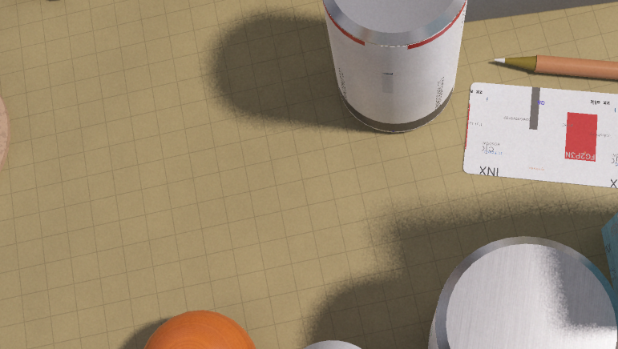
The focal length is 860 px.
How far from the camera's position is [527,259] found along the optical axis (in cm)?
34.9

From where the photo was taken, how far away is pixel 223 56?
510 millimetres

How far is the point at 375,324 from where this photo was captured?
456 millimetres

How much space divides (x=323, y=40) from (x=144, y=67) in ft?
0.353

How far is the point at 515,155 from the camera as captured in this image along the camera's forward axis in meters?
0.474

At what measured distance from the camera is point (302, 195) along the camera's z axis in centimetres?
48.1

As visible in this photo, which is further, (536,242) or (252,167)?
(252,167)

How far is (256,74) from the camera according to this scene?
505mm

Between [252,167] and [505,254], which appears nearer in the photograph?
[505,254]

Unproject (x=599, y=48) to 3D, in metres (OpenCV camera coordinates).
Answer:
(0.164, -0.071, 0.487)

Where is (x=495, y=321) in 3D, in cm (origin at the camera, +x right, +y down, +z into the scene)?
(7.4, 5.8, 34.3)

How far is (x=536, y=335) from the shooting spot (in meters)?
0.340

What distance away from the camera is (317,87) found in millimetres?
498

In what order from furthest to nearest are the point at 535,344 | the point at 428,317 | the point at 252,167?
the point at 252,167 > the point at 428,317 > the point at 535,344

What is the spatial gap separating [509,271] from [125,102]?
0.261 m

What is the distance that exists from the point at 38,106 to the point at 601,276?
1.099 ft

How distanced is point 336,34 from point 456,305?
13.4 centimetres

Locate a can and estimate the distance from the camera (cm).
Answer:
[395,50], 37.8 cm

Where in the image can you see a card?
(547, 134)
